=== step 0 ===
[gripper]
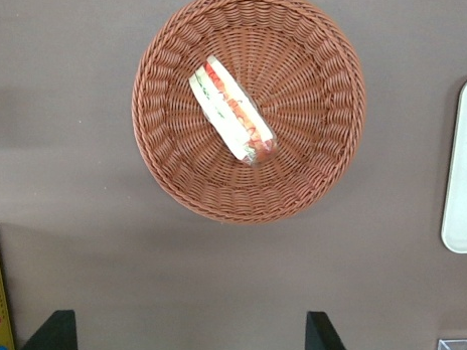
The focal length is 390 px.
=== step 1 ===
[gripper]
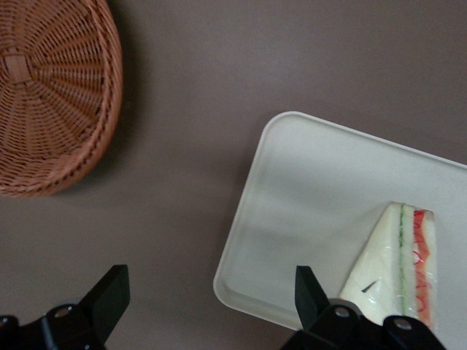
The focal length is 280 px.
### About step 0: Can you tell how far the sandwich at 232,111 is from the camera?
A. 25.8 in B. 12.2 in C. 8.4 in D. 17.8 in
D. 17.8 in

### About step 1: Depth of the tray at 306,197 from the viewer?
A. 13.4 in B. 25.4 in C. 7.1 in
A. 13.4 in

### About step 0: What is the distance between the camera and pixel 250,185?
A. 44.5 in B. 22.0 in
B. 22.0 in

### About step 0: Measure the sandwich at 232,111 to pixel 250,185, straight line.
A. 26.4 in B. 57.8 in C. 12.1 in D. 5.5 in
D. 5.5 in

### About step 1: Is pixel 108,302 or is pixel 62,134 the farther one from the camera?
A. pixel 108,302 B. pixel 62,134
B. pixel 62,134

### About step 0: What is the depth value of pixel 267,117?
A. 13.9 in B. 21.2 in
B. 21.2 in

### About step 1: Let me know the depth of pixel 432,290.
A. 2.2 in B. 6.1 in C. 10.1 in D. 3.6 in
C. 10.1 in

